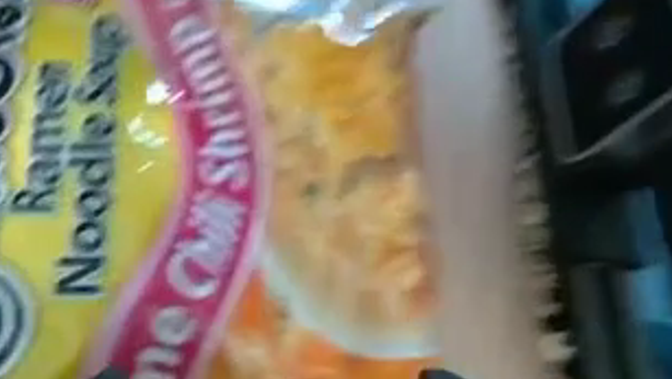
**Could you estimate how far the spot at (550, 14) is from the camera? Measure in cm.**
Roughly 25.2 centimetres from the viewpoint.

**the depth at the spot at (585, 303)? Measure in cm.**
That's 19.5 centimetres.

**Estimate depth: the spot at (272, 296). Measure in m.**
Somewhere near 0.125 metres.

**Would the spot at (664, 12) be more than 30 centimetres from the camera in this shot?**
no

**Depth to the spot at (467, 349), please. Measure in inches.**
Close to 7.0 inches.

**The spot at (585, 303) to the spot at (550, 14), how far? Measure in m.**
It comes to 0.103 metres.

